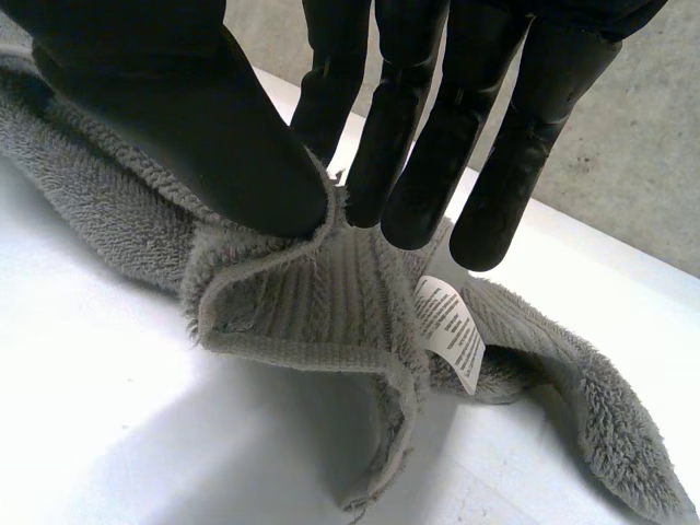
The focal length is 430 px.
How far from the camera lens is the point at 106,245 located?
0.614 feet

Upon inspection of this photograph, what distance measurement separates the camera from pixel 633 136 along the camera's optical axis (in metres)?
0.55

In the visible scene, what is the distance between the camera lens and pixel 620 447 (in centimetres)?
17.8

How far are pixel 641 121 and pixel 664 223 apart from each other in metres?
0.14

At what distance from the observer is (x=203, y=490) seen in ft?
0.43

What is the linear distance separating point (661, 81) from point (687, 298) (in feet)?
0.87

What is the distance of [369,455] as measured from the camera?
15.8cm

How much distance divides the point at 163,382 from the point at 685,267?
0.65 metres

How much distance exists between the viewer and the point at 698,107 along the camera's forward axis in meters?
0.51

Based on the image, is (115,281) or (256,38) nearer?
(115,281)

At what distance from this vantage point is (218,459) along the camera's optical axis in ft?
0.46

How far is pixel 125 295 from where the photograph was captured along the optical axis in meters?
0.18

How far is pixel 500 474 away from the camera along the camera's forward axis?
0.17 metres

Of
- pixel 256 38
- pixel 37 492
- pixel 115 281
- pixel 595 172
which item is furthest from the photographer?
pixel 256 38

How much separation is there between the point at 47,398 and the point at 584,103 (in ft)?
2.14

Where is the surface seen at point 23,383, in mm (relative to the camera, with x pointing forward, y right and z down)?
(140, -106, 41)

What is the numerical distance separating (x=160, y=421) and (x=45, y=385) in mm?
40

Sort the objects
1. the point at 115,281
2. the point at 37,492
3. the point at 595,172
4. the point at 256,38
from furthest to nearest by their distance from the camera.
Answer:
the point at 256,38, the point at 595,172, the point at 115,281, the point at 37,492

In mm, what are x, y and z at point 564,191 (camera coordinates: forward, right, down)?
(612, 312, -96)

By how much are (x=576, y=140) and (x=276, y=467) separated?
0.60 metres

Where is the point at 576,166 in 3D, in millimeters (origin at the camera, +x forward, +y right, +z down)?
(595, 321, -128)

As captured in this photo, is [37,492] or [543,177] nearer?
[37,492]

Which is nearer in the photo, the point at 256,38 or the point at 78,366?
the point at 78,366
